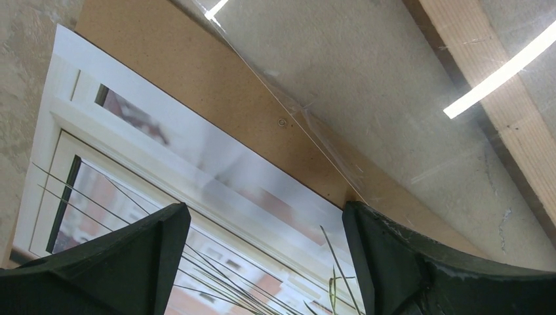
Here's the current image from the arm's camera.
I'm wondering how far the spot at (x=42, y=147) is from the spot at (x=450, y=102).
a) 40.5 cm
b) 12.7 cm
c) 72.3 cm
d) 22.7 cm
d
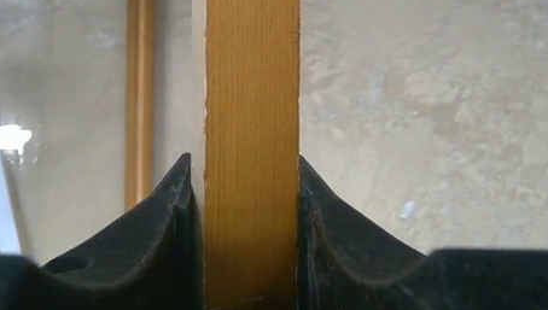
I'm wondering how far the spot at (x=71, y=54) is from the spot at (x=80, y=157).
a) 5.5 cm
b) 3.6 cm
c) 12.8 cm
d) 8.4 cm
d
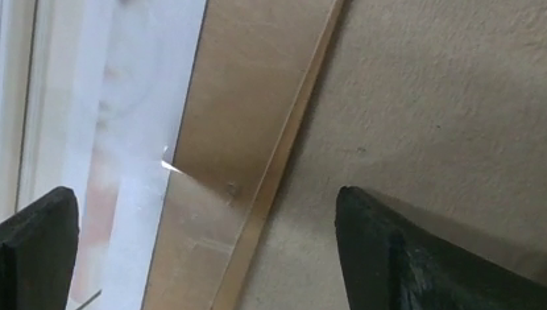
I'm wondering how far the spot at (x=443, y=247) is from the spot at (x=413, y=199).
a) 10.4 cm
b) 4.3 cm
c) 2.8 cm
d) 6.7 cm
b
